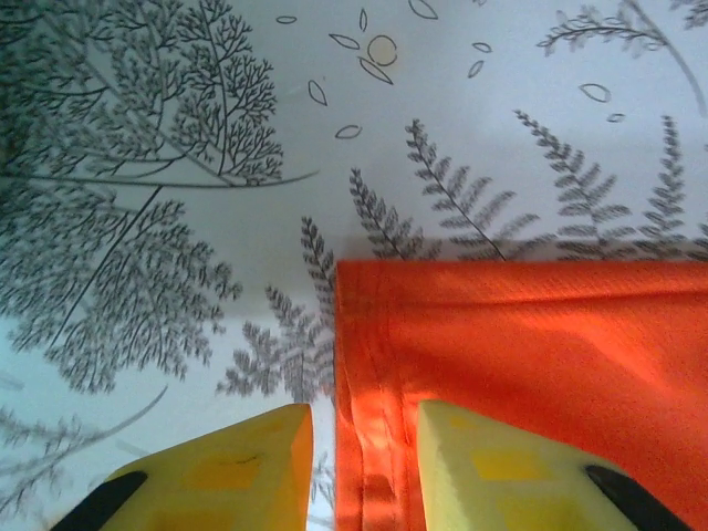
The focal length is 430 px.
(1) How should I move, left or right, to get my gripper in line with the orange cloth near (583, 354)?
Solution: Right
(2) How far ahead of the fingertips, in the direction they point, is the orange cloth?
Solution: 0.029 metres
